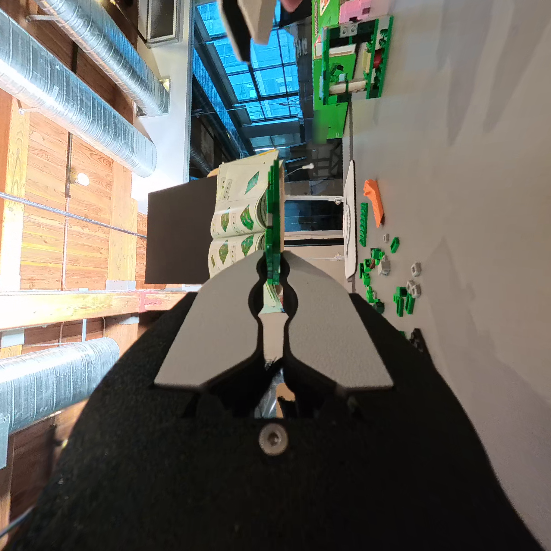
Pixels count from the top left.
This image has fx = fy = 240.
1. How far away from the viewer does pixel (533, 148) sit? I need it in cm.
8.3 cm
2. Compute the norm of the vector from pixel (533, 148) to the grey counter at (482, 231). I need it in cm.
3.5 cm
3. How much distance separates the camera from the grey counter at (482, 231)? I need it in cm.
10.9 cm
